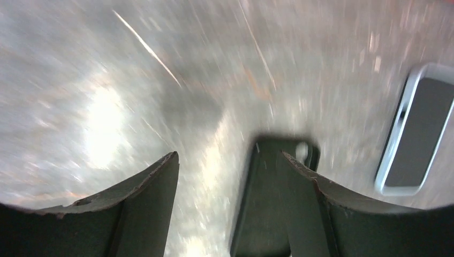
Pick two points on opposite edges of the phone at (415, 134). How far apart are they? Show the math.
Actual size: about 16.9 cm
Opposite edges: (396, 195), (439, 64)
Size in the image = sqrt((439 - 396)^2 + (195 - 64)^2) = 138 px
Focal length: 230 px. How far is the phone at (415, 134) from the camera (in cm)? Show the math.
Distance from the camera = focal length * actual size / size in the image = 230 * 16.9 / 138 = 28.2 cm
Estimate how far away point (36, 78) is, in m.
0.17
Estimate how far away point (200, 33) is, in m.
0.19
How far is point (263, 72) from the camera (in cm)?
21.3
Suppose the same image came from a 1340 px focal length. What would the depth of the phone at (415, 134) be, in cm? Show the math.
Distance from the camera = focal length * actual size / size in the image = 1340 * 16.9 / 138 = 164.1 cm
